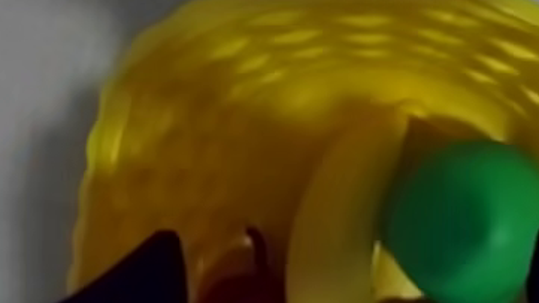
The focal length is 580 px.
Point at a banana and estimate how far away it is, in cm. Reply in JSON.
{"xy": [333, 233], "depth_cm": 22.2}
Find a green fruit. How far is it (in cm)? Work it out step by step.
Pixel: (474, 205)
Edge pixels: (415, 284), (537, 162)
Size in the image = √((537 - 415)² + (284 - 162)²) = 173 px
Physical size ≈ 6.8 cm
Distance = focal length × physical size / size in the image = 580 × 6.8 / 173 = 22.8 cm
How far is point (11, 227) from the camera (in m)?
0.289
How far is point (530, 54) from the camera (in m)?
0.209
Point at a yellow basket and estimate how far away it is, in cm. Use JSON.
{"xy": [191, 109], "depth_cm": 20.4}
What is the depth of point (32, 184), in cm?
29.1
